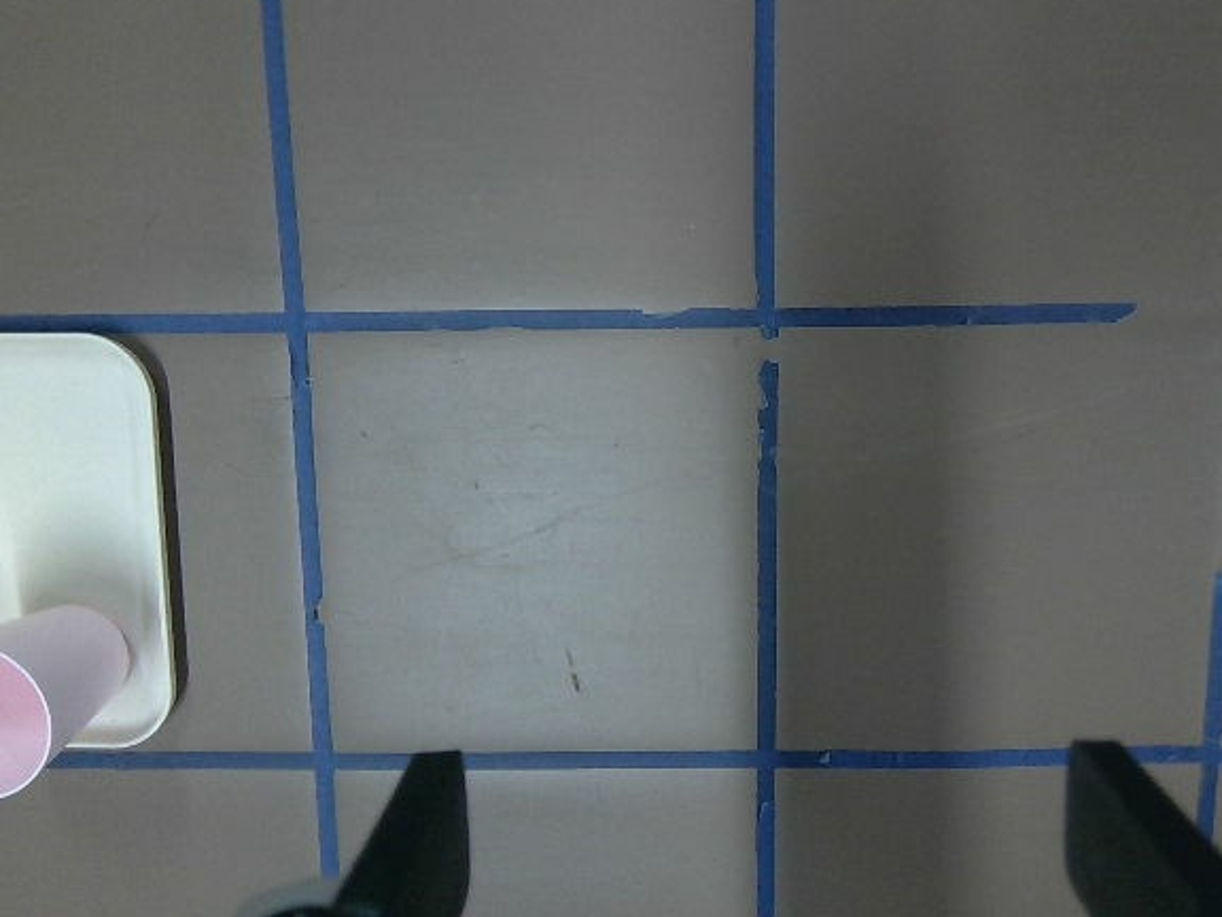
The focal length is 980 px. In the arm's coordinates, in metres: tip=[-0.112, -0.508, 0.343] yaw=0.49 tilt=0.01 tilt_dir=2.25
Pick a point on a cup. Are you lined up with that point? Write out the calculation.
Cup: at (64, 654)
Spot straight below the gripper: (715, 452)
Gap right in the image ≈ -0.320 m
Gap up in the image ≈ -0.086 m
Image right, in the arm's axes = (cos(yaw), sin(yaw)) = (cos(0.49), sin(0.49)) = (0.882, 0.471)
Image up, in the arm's axes = (-sin(yaw), cos(yaw)) = (-0.471, 0.882)
Move = gap right × image right + gap up × image up = -0.320 × (0.882, 0.471) + (-0.086) × (-0.471, 0.882) = (-0.242, -0.227) m
Goal = tip + move = (-0.112, -0.508) + (-0.242, -0.227) = (-0.354, -0.735) m
Length of the move = √((-0.242)² + (-0.227)²) = 0.332 m
Lined up (within 0.02 m)? 0.332 ≥ 0.02, so no
